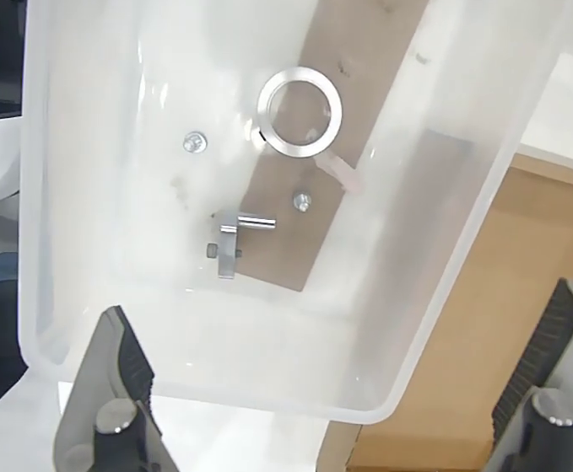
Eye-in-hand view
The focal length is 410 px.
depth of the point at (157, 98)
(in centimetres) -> 24.8 cm
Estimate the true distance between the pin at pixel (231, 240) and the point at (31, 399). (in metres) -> 1.240 m
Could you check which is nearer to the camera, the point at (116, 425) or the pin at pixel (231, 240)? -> the point at (116, 425)
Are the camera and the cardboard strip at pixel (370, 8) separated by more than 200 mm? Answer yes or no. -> yes
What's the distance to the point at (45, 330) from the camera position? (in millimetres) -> 200 mm
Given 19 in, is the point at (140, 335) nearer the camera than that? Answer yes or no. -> yes
